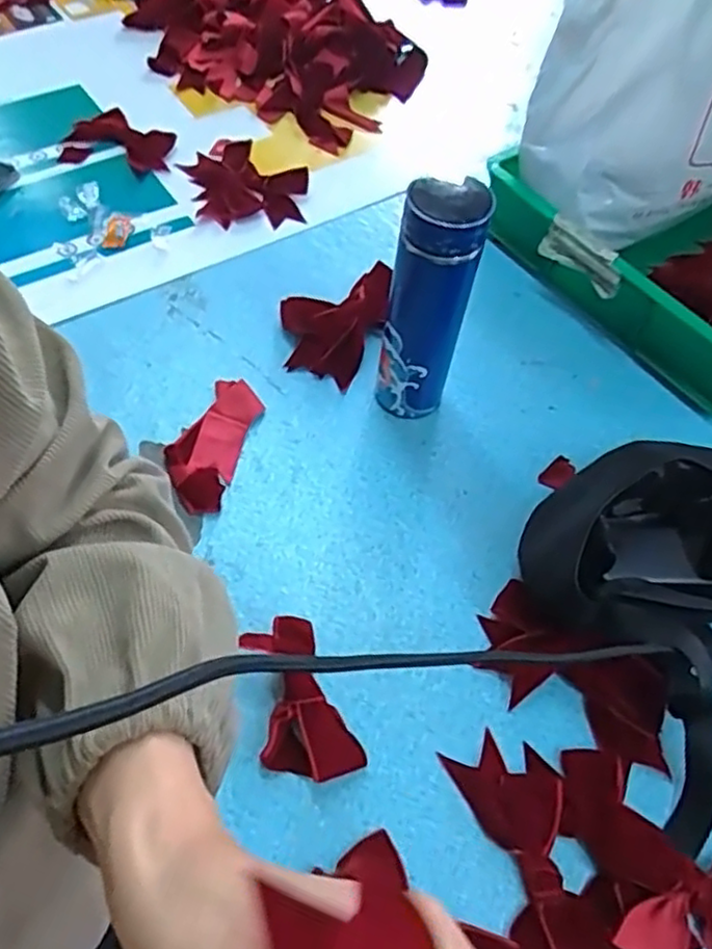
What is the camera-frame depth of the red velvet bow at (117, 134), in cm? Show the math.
Edges: (69, 133), (173, 149)
Actual span parallel to the image plane ≈ 13.0 cm
Span in the image = √((173 − 69)² + (149 − 133)²) = 105 px
Focal length ≈ 710 px
Depth = focal length × actual span / span in the image = 710 × 13.0 / 105 = 87.9 cm
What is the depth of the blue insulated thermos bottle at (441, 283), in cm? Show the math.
Edges: (453, 183), (406, 418)
Actual span parallel to the image plane ≈ 20.1 cm
Span in the image = √((453 − 406)² + (418 − 183)²) = 240 px
Depth = focal length × actual span / span in the image = 710 × 20.1 / 240 = 59.5 cm
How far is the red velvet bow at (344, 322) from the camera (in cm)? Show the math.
Edges: (285, 368), (389, 268)
Actual span parallel to the image plane ≈ 14.6 cm
Span in the image = √((389 − 285)² + (368 − 268)²) = 144 px
Depth = focal length × actual span / span in the image = 710 × 14.6 / 144 = 72.0 cm
